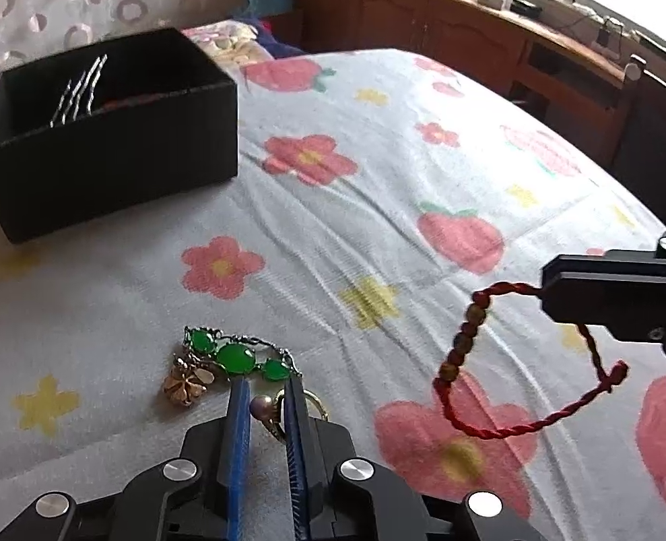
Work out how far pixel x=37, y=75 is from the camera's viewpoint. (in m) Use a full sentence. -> The range from the camera to pixel x=37, y=75 is 0.196 meters.
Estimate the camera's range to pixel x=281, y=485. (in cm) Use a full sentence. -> Looking through the camera, pixel x=281, y=485 is about 11.5 centimeters away.
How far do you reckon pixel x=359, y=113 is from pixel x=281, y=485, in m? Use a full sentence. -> Pixel x=359, y=113 and pixel x=281, y=485 sit about 0.251 meters from each other.
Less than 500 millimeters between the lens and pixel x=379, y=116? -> Yes
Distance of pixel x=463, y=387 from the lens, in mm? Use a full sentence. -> From the viewpoint of this photo, pixel x=463, y=387 is 149 millimeters away.
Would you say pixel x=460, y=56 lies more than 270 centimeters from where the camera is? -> No
